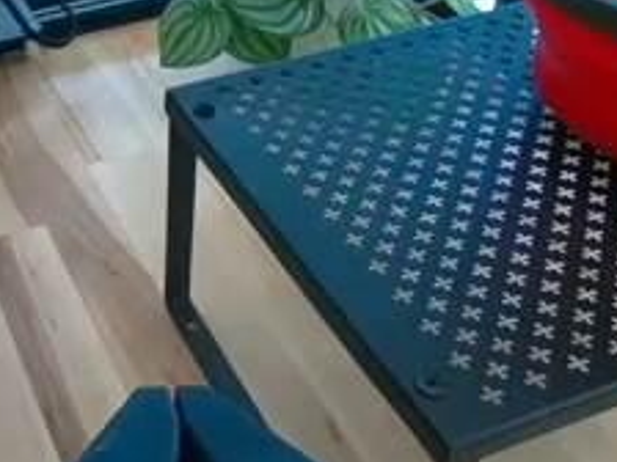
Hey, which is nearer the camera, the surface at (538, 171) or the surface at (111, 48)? the surface at (538, 171)
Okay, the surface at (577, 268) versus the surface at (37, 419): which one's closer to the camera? the surface at (577, 268)
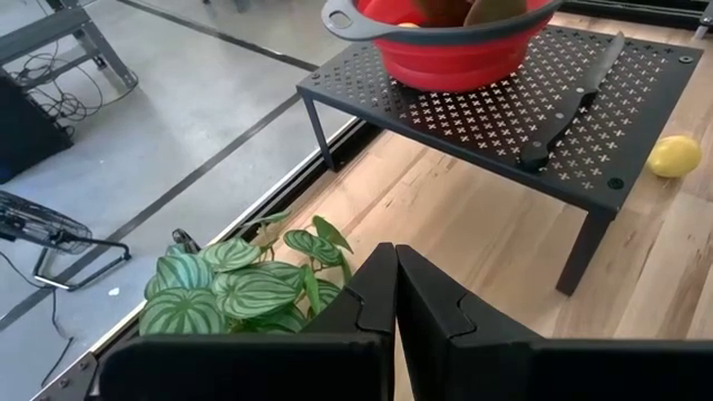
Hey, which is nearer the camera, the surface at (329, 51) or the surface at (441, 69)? the surface at (441, 69)
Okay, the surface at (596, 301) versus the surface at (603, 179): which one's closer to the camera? the surface at (603, 179)
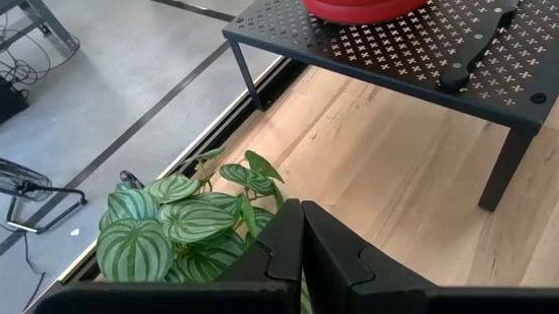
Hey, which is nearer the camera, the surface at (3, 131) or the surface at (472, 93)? the surface at (472, 93)
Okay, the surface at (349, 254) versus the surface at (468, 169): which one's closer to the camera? the surface at (349, 254)
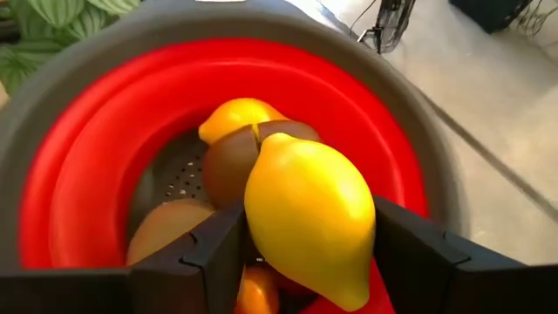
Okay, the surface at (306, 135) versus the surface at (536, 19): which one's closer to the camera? the surface at (306, 135)
